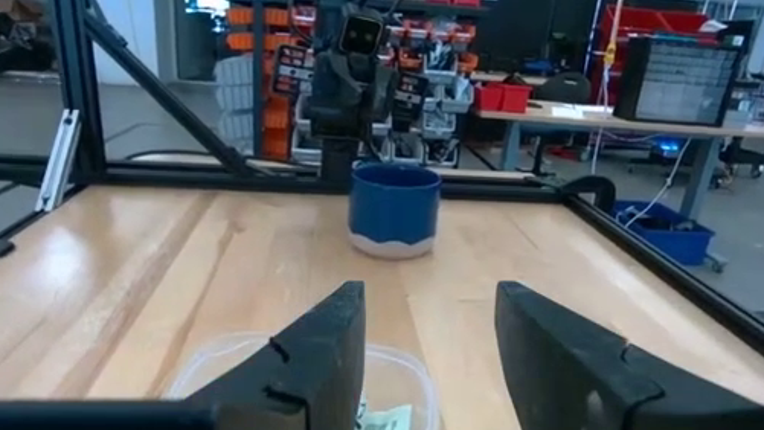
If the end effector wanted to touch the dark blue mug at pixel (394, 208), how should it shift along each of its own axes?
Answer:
right 0.3 centimetres / down 11.7 centimetres / forward 39.9 centimetres
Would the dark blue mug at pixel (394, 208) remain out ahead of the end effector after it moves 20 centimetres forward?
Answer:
yes
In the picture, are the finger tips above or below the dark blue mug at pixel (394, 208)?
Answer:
below
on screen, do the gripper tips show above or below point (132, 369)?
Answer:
above
